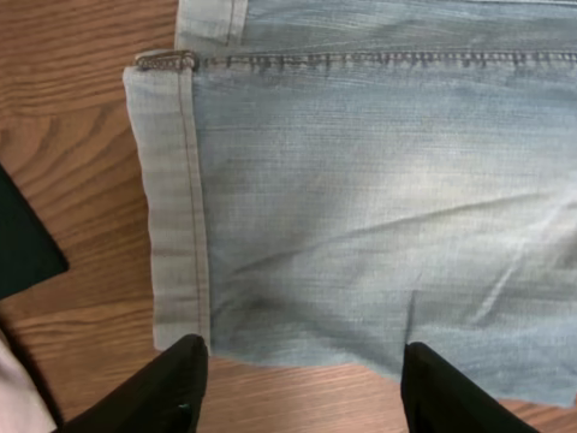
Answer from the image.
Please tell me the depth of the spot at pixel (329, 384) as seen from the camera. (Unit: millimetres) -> Depth: 294 mm.
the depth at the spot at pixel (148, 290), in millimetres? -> The spot at pixel (148, 290) sits about 267 mm away.
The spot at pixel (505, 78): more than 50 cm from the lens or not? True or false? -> False
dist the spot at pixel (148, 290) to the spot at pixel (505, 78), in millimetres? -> 264 mm or so.
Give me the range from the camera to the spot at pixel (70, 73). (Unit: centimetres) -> 22.5 cm or so.
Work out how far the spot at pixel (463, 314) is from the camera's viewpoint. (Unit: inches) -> 10.9 in, roughly.
